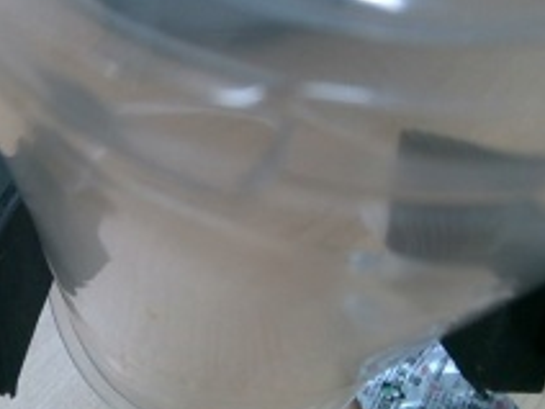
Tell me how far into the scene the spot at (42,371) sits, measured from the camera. 0.216 m
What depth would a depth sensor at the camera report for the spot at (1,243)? 0.072 m
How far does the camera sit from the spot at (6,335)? 0.075 m
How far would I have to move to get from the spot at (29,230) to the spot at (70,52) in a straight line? 0.166 m
